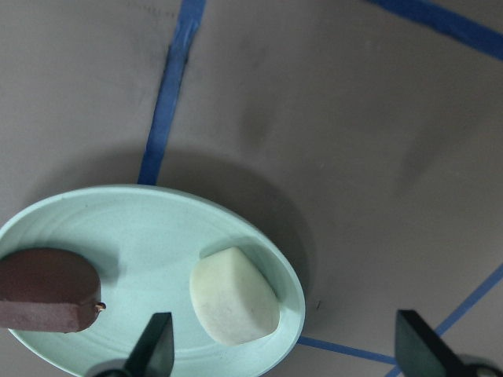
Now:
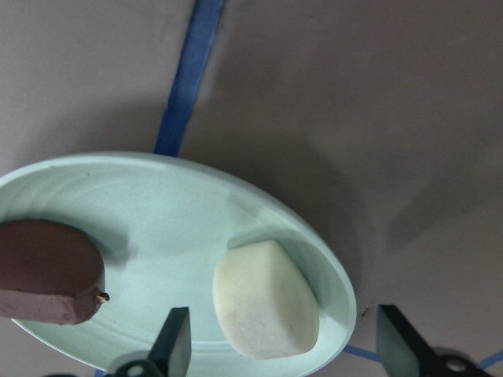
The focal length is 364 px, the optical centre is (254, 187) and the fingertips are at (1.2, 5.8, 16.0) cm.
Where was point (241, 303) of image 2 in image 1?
[212, 296]
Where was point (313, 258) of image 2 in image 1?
[267, 259]
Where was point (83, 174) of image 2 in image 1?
[82, 206]
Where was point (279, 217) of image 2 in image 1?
[238, 228]
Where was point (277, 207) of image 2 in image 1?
[235, 219]
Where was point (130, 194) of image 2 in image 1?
[119, 219]
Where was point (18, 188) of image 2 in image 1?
[31, 221]
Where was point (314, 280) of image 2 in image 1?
[271, 277]
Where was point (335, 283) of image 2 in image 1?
[286, 278]
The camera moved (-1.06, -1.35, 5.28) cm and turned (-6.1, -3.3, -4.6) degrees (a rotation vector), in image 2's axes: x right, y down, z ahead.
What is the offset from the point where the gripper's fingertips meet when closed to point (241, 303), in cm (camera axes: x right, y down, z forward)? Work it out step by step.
Same point in image 1: (212, 296)
Lens distortion: small
Without the rotation = (212, 296) rotated by (6.1, 3.3, 4.6) degrees = (227, 252)
Disparity in y = 252 − 303 = -51 px
Pixels from centre = 252 − 187 = 65 px
Depth = (focal length × move down − pixels from centre × move ahead) ÷ disparity = (364 × (-1.35) − 65 × 5.28) ÷ (-51) = (-491.4 − 343.2) ÷ (-51) = -834.6 ÷ (-51) = 16.4 cm
Right of the camera = (x − centre x) × depth ÷ focal length = (241 − 254) × 16.4 ÷ 364 = -0.6 cm
Down from the camera = (y − centre y) × depth ÷ focal length = (303 − 187) × 16.4 ÷ 364 = 5.2 cm
From the fingertips = (right, down, depth) − fingertips = (-0.6, 5.2, 16.4) − (1.2, 5.8, 16.0) = (-1.8, -0.6, 0.4) cm
Between the fingers? yes
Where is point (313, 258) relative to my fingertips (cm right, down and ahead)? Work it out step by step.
Same point in image 1: (267, 259)
Lens distortion: small
Without the rotation = (267, 259) rotated by (6.1, 3.3, 4.6) degrees = (283, 221)
Disparity in y = 221 − 258 = -37 px
Pixels from centre = 221 − 187 = 34 px
Depth = (focal length × move down − pixels from centre × move ahead) ÷ disparity = (364 × (-1.35) − 34 × 5.28) ÷ (-37) = (-491.4 − 179.52) ÷ (-37) = -670.92 ÷ (-37) = 18.1 cm
Right of the camera = (x − centre x) × depth ÷ focal length = (313 − 254) × 18.1 ÷ 364 = 2.9 cm
Down from the camera = (y − centre y) × depth ÷ focal length = (258 − 187) × 18.1 ÷ 364 = 3.5 cm
From the fingertips = (right, down, depth) − fingertips = (2.9, 3.5, 18.1) − (1.2, 5.8, 16.0) = (1.7, -2.3, 2.1) cm
Between the fingers? no
